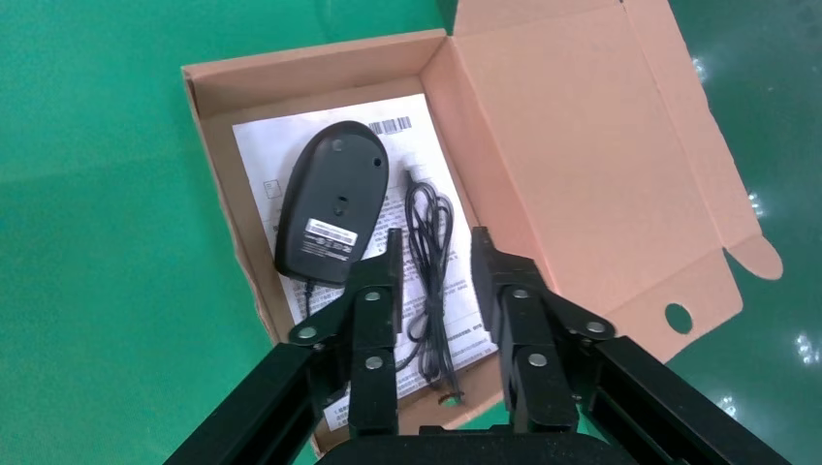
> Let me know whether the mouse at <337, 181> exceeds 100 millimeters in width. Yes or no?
No.
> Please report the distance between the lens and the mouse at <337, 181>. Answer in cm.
24.9 centimeters.
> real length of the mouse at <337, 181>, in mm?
102 millimeters.
